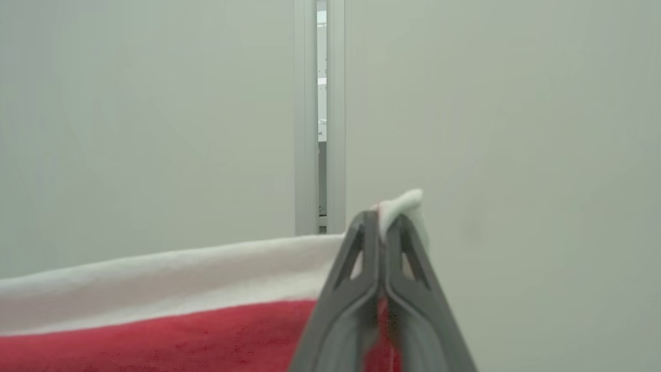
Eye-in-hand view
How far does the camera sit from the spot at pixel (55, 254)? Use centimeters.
About 80.9 centimeters from the camera.
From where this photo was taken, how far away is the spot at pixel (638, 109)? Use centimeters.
The camera is 57.4 centimeters from the spot at pixel (638, 109).
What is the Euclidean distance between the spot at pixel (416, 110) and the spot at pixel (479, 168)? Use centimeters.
Around 13.1 centimeters, point to point.
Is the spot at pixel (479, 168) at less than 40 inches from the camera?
yes
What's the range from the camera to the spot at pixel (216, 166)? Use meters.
Looks like 0.725 meters.
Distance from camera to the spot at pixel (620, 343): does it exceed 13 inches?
yes
